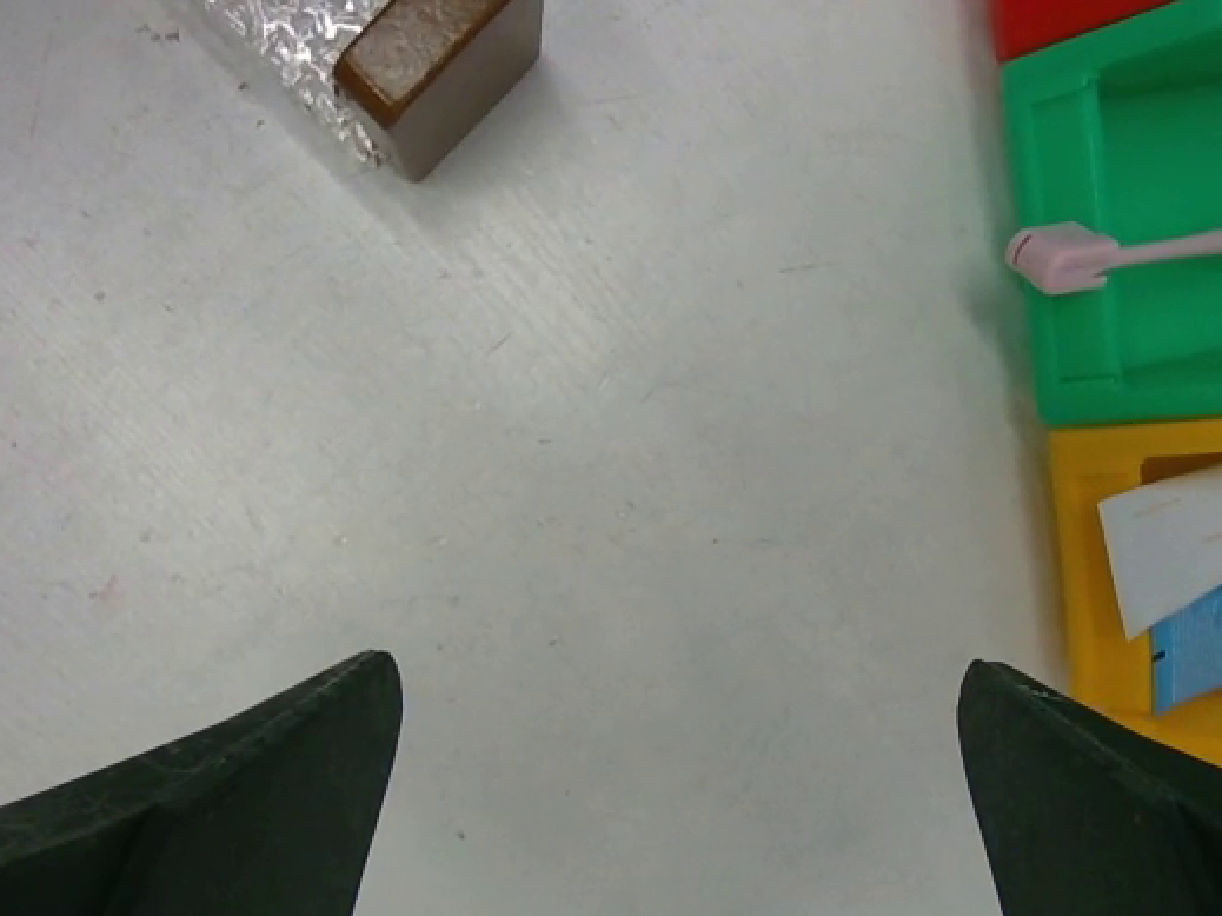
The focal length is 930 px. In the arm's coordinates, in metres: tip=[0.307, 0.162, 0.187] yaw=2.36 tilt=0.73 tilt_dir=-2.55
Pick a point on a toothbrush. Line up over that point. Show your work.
Toothbrush: pixel (1063, 257)
Spot straight below the gripper: (592, 532)
Offset right in the image ≈ 0.139 m
Offset up in the image ≈ 0.090 m
Image right, in the arm's axes = (cos(yaw), sin(yaw)) = (cos(2.36), sin(2.36)) = (-0.710, 0.704)
Image up, in the arm's axes = (-sin(yaw), cos(yaw)) = (-0.704, -0.710)
Move = offset right * image right + offset up * image up = 0.139 * (-0.710, 0.704) + 0.090 * (-0.704, -0.710) = (-0.162, 0.034) m
Target = tip + move = (0.307, 0.162) + (-0.162, 0.034) = (0.145, 0.196) m
Length of the move = sqrt((-0.162)^2 + 0.034^2) = 0.166 m
Lined up to begin with (within 0.02 m)? 0.166 >= 0.02, so no
